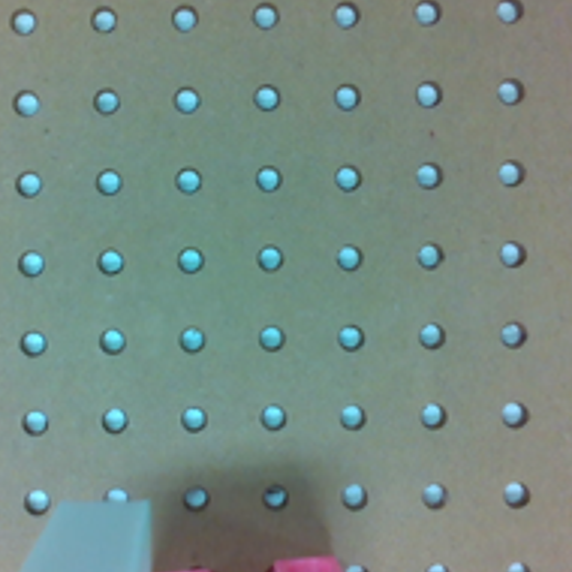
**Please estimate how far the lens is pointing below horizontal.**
85 deg.

